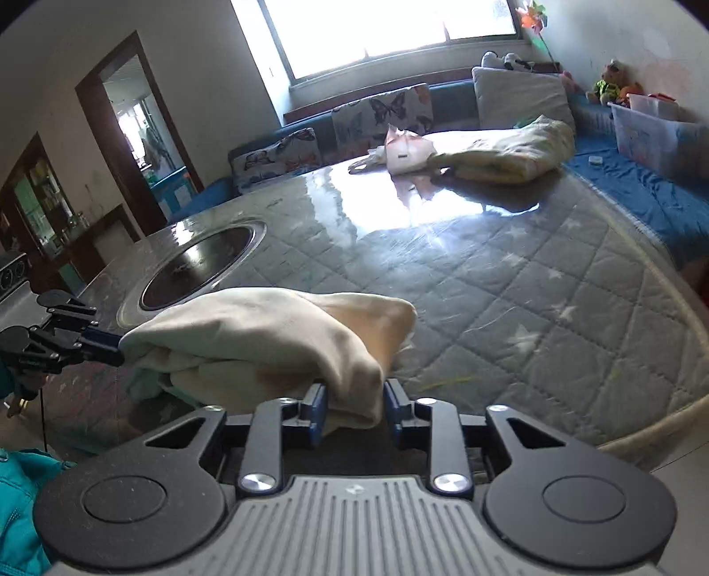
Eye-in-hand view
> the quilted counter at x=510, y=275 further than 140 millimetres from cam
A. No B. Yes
B
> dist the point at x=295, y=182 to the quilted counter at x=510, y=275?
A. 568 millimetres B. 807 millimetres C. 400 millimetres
A
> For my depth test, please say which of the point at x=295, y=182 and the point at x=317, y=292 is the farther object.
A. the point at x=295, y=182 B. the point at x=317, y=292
A
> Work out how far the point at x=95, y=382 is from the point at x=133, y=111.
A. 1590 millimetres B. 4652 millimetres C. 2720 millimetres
B
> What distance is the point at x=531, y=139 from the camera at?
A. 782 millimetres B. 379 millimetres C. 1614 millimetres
B
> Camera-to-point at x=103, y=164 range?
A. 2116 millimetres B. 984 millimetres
A
